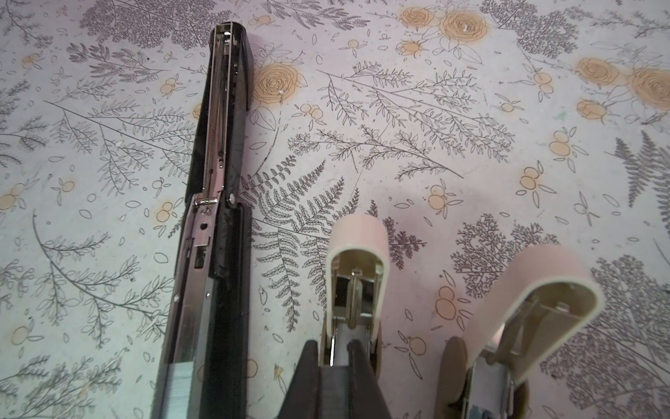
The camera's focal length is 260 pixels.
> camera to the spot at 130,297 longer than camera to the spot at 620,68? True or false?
false
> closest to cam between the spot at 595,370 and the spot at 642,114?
the spot at 595,370
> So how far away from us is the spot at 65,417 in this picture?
13.1 centimeters
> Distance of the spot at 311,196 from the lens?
17.1 centimeters
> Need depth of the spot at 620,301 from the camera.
14.0 centimeters
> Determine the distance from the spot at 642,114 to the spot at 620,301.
13.4 centimeters
